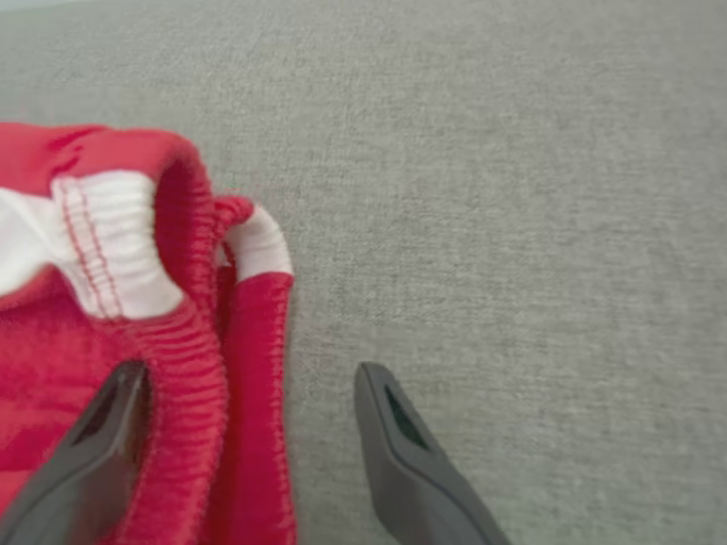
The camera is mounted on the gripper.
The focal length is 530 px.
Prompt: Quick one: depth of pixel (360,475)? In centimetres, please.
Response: 10.2 cm

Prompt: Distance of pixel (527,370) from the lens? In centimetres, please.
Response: 11.7 cm

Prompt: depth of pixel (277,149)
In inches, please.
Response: 6.6 in

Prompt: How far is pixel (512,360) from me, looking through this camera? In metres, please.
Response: 0.118 m

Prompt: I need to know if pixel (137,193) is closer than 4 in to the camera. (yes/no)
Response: yes

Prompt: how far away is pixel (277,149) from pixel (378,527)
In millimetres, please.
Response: 116 mm

